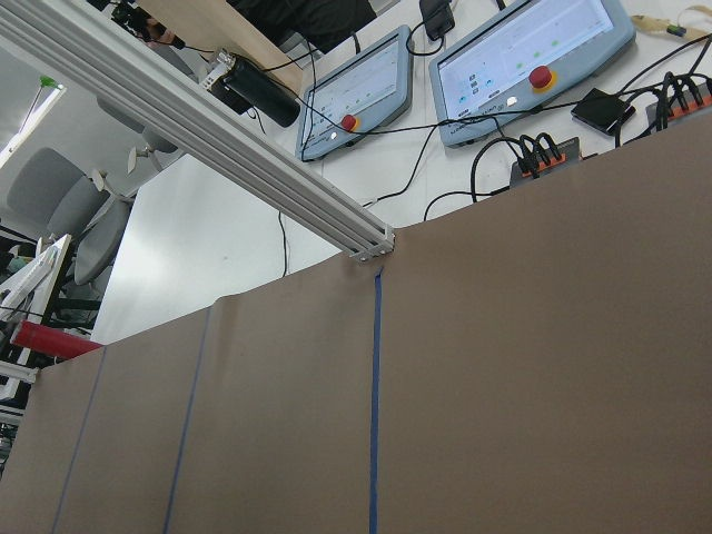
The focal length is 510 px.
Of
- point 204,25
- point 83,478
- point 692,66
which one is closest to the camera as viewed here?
point 692,66

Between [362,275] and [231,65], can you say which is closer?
[362,275]

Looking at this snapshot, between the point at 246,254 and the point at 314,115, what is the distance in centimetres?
34.0

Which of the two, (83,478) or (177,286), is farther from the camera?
(177,286)

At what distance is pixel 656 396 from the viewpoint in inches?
16.37

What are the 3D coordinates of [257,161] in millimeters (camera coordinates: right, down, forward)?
(-105, -109, 541)

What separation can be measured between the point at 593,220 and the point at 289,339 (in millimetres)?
438

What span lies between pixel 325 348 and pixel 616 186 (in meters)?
0.402

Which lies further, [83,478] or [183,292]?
[183,292]

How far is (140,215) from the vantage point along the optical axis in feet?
5.472

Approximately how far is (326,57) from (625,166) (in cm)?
90.7

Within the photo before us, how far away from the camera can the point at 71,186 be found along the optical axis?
2.910m

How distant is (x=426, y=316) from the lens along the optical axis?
0.602m

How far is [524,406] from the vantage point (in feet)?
1.589

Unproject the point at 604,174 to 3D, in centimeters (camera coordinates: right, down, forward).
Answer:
(25.2, -9.3, 52.4)

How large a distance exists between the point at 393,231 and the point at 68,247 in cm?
194.3

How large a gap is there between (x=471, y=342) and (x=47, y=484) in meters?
1.027

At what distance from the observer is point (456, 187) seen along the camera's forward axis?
79.8cm

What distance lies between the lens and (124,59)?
430mm

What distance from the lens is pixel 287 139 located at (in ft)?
4.024

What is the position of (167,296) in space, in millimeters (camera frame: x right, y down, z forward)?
(-483, 79, 1310)

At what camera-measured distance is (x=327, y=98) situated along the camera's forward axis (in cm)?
111.9

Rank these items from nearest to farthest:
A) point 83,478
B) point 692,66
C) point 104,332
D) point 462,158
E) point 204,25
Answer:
point 692,66 < point 462,158 < point 83,478 < point 204,25 < point 104,332
